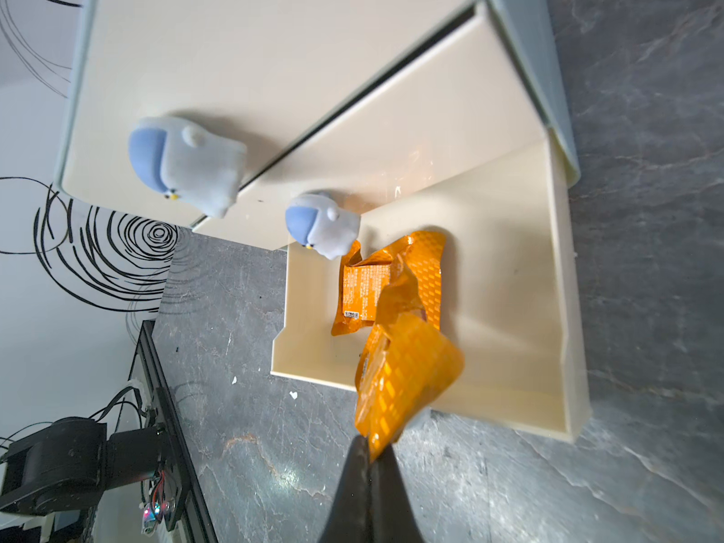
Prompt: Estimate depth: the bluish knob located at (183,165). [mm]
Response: Approximately 87 millimetres.

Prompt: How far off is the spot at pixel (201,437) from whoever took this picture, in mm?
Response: Approximately 384 millimetres.

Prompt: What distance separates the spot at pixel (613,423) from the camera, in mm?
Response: Approximately 118 millimetres.

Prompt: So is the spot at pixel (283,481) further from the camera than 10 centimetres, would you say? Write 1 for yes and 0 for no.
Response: 1

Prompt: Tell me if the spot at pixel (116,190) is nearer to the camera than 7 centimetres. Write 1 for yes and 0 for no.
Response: 0

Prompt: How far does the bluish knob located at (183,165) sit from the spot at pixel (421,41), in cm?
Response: Approximately 7.0 centimetres.

